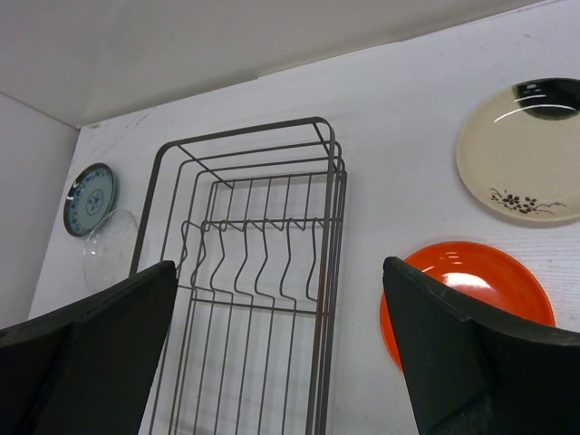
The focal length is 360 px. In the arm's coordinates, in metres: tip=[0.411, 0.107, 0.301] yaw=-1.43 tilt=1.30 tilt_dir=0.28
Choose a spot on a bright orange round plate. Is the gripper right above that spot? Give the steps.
Bright orange round plate: pixel (476, 269)
Going straight down, the gripper lands at: (408, 324)
Offset right in the image ≈ 0.073 m
Offset up in the image ≈ 0.047 m
Image right, in the arm's axes = (cos(yaw), sin(yaw)) = (cos(-1.43), sin(-1.43)) = (0.140, -0.990)
Image up, in the arm's axes = (-sin(yaw), cos(yaw)) = (0.990, 0.140)
Move = offset right * image right + offset up * image up = 0.073 * (0.140, -0.990) + 0.047 * (0.990, 0.140) = (0.057, -0.066) m
Target = tip + move = (0.411, 0.107) + (0.057, -0.066) = (0.468, 0.041) m
Length of the move = sqrt(0.057^2 + (-0.066)^2) = 0.087 m
Lined up (within 0.02 m)? 0.087 >= 0.02, so no
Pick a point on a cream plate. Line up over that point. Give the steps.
Cream plate: pixel (518, 145)
Going straight down, the gripper lands at: (408, 324)
Offset right in the image ≈ 0.136 m
Offset up in the image ≈ 0.168 m
Image right, in the arm's axes = (cos(yaw), sin(yaw)) = (cos(-1.43), sin(-1.43)) = (0.140, -0.990)
Image up, in the arm's axes = (-sin(yaw), cos(yaw)) = (0.990, 0.140)
Move = offset right * image right + offset up * image up = 0.136 * (0.140, -0.990) + 0.168 * (0.990, 0.140) = (0.185, -0.111) m
Target = tip + move = (0.411, 0.107) + (0.185, -0.111) = (0.596, -0.004) m
Length of the move = sqrt(0.185^2 + (-0.111)^2) = 0.216 m
Lined up before the move (within 0.02 m)? 0.216 >= 0.02, so no
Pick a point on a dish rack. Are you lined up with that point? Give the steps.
Dish rack: pixel (245, 207)
Going straight down, the gripper lands at: (408, 324)
Offset right in the image ≈ -0.206 m
Offset up in the image ≈ 0.176 m
Image right, in the arm's axes = (cos(yaw), sin(yaw)) = (cos(-1.43), sin(-1.43)) = (0.140, -0.990)
Image up, in the arm's axes = (-sin(yaw), cos(yaw)) = (0.990, 0.140)
Move = offset right * image right + offset up * image up = -0.206 * (0.140, -0.990) + 0.176 * (0.990, 0.140) = (0.145, 0.229) m
Target = tip + move = (0.411, 0.107) + (0.145, 0.229) = (0.556, 0.336) m
Length of the move = sqrt(0.145^2 + 0.229^2) = 0.271 m
Lined up (within 0.02 m)? 0.271 >= 0.02, so no
